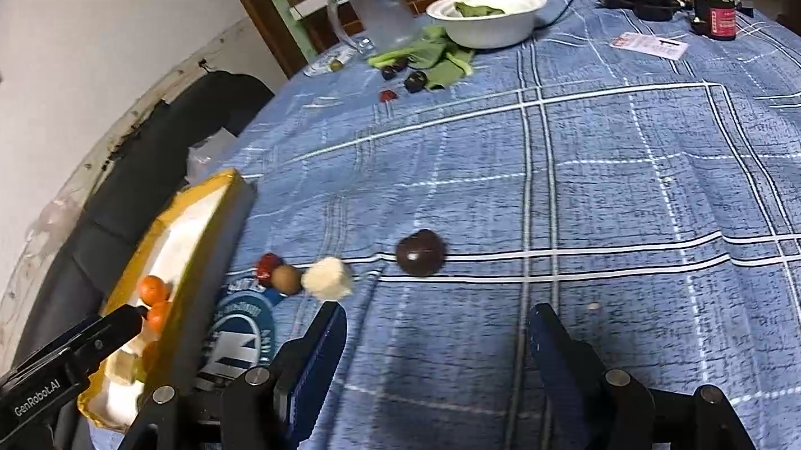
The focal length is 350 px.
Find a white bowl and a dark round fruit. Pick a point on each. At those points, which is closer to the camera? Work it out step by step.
White bowl: pixel (485, 31), depth ≈ 35.0 cm
Dark round fruit: pixel (419, 251), depth ≈ 19.2 cm
Comparison: 19.2 < 35.0
Closer: dark round fruit
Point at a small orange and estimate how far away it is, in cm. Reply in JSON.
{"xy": [152, 287], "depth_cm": 26.8}
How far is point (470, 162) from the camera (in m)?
0.255
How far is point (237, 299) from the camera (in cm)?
24.8
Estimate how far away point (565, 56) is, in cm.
32.0
